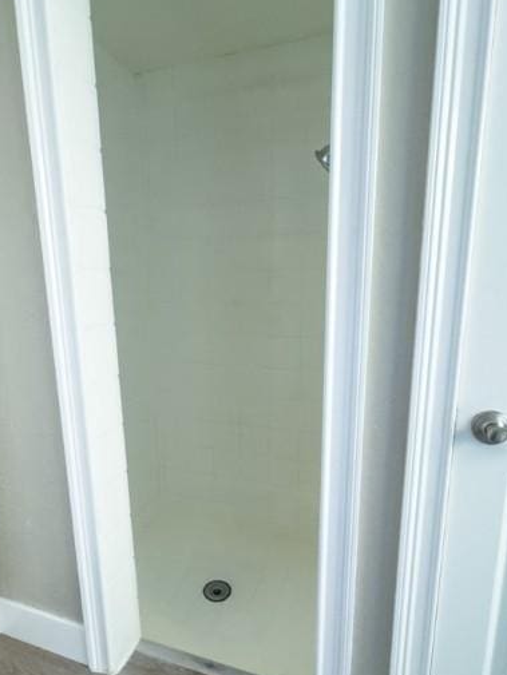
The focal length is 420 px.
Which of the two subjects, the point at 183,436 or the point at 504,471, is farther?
the point at 183,436

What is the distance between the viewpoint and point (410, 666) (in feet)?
3.04

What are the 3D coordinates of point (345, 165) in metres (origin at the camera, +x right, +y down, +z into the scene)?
(0.17, -0.32, 0.82)

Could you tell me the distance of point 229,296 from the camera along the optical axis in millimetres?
2056

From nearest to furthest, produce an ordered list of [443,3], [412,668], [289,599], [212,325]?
[443,3]
[412,668]
[289,599]
[212,325]

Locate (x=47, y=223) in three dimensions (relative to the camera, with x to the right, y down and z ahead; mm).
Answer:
(-505, -273, 1035)

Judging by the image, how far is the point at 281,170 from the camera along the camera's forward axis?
6.26 ft

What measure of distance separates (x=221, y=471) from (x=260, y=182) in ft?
4.71

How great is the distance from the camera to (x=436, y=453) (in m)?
0.85

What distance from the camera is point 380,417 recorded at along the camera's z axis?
0.88 metres

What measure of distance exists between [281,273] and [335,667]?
147 cm

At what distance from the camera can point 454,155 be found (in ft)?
2.52

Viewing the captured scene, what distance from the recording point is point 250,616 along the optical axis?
1.64 meters

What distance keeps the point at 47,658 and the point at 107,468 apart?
724mm

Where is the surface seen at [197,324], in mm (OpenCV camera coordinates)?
(-287, -58, 2123)

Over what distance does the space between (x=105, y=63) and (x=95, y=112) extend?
92 cm

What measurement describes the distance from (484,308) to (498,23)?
0.47 meters

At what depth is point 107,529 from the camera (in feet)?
3.95

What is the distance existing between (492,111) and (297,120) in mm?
1239

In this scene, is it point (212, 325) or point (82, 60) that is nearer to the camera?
point (82, 60)

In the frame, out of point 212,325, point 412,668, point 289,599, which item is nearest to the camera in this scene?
point 412,668

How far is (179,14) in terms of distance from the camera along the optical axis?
1.62 m

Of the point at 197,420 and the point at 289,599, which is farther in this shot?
the point at 197,420
